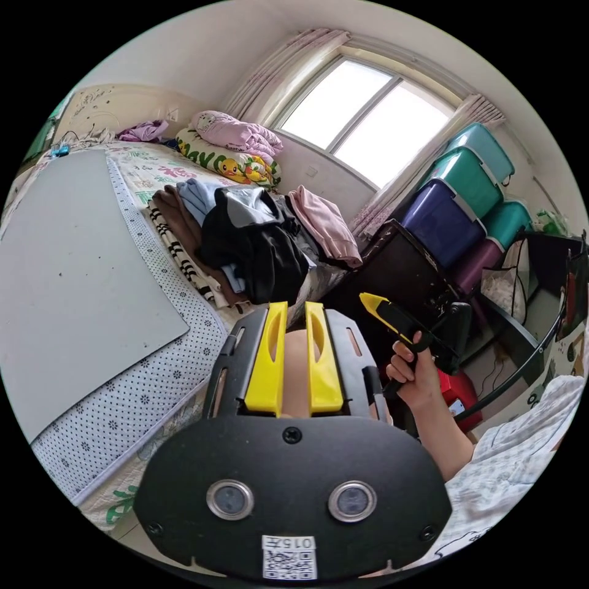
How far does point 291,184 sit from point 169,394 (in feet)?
6.40

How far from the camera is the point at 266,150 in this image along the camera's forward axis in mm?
1128

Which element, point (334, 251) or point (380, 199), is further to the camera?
point (380, 199)

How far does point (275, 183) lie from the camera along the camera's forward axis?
5.176 feet

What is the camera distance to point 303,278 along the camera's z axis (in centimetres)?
46.5

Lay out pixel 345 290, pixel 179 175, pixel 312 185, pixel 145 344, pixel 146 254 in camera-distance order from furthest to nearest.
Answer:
1. pixel 312 185
2. pixel 345 290
3. pixel 179 175
4. pixel 146 254
5. pixel 145 344

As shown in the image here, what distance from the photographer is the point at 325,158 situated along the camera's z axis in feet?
4.44

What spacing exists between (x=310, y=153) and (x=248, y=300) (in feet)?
5.95

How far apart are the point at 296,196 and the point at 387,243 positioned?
57.0 cm

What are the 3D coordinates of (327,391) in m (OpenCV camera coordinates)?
(0.013, 0.038, 0.066)

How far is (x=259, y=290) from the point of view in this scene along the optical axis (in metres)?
0.34

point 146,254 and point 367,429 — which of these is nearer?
point 367,429

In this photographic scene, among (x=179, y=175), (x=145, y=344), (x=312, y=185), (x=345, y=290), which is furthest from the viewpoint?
(x=312, y=185)

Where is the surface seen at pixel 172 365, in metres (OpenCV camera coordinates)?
(-0.173, 0.091, 0.191)

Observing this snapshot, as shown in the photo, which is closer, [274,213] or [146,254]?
[146,254]

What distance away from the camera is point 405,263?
867 mm

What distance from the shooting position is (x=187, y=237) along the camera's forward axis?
34.9cm

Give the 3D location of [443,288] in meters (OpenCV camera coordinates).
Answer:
(0.866, -0.066, 0.793)

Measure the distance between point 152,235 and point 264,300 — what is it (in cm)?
31.7

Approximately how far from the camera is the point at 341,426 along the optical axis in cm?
4.7

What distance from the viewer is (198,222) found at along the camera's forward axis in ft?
1.20

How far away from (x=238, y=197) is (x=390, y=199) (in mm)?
1330

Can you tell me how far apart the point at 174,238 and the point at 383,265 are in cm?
99.7
